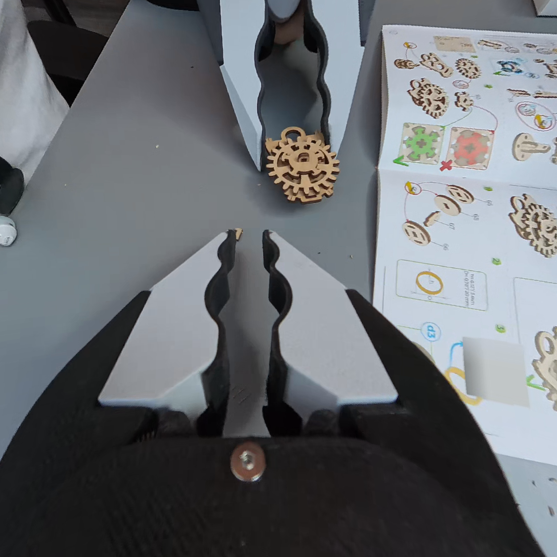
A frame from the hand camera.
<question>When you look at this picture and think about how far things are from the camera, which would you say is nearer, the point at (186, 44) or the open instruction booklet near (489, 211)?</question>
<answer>open instruction booklet near (489, 211)</answer>
